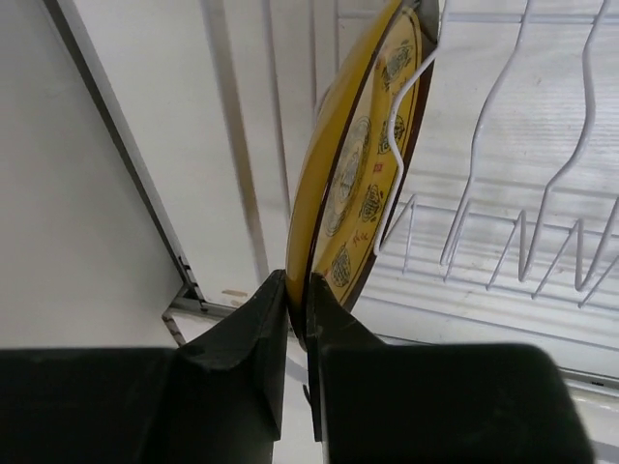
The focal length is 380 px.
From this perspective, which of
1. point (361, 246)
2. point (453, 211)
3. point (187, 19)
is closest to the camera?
point (361, 246)

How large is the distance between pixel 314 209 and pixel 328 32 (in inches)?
5.88

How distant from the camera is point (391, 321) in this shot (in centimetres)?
36.1

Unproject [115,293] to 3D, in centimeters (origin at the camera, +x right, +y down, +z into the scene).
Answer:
(-21.5, 6.1, 41.1)

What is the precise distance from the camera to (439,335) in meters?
0.354

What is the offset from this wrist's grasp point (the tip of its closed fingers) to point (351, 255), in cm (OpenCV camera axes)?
(2.6, -0.7, 4.2)

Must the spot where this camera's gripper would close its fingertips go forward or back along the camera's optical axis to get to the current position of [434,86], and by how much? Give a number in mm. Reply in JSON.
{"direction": "forward", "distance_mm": 64}

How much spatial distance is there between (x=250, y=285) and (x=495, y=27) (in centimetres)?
30.2

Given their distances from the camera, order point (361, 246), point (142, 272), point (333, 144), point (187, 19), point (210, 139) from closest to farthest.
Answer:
point (333, 144) → point (361, 246) → point (187, 19) → point (210, 139) → point (142, 272)

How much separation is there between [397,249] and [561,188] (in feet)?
0.388

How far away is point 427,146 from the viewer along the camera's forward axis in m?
0.238

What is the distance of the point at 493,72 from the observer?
200 millimetres

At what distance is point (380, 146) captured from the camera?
0.171 meters

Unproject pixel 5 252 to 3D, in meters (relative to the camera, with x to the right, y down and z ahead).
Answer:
(-0.245, 0.012, 0.299)

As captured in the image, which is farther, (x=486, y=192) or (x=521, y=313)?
(x=521, y=313)

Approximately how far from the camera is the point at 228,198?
320 mm

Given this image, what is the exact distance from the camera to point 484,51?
0.195 meters

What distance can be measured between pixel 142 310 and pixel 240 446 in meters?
0.439

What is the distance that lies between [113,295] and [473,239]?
1.196ft

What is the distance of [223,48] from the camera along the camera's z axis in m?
0.235

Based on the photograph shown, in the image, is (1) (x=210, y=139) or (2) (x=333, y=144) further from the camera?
(1) (x=210, y=139)

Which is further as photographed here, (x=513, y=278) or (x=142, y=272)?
(x=142, y=272)

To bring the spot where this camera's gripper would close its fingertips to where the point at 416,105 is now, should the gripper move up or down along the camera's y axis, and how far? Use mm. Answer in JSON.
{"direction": "up", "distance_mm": 79}

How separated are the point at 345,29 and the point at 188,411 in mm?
216

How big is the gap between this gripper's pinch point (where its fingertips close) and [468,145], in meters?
0.148

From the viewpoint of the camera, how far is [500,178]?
23.7 centimetres

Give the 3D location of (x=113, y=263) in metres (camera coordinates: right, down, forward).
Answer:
(-0.214, 0.028, 0.405)
